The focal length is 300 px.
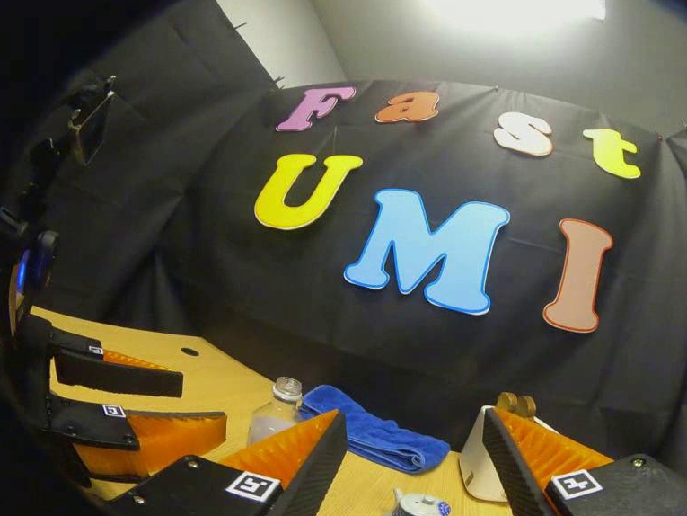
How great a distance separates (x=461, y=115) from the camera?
2.673 ft

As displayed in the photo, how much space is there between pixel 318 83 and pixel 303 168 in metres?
0.78

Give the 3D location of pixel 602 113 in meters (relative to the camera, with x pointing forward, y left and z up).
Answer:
(0.625, -0.913, 0.705)

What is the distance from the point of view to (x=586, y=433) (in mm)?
344

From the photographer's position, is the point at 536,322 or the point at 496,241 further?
the point at 496,241

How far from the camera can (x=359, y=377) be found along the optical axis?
61.2 cm

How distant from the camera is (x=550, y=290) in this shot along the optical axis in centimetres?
51.1

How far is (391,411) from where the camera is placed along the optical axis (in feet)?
1.83

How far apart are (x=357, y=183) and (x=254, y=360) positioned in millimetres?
634

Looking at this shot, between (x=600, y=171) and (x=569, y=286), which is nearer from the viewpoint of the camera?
(x=569, y=286)

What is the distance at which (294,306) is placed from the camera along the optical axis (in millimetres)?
723

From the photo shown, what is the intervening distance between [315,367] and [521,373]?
48.9 centimetres

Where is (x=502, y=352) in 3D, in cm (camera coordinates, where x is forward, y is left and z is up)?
(50.9, -33.3, -22.8)

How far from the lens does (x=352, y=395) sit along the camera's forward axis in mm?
608

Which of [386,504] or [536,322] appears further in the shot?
[536,322]

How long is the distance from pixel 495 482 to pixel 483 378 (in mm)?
287

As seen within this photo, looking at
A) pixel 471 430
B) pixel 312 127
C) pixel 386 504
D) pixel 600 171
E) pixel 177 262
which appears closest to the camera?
pixel 386 504

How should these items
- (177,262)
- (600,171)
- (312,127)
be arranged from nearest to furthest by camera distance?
1. (600,171)
2. (177,262)
3. (312,127)

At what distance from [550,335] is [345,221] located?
1.968ft

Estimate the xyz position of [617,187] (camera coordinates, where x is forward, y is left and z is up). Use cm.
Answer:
(51.4, -74.8, 27.3)

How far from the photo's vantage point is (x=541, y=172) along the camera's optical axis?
0.62 metres

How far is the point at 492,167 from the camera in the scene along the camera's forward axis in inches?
26.78

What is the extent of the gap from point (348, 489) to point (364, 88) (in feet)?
4.73
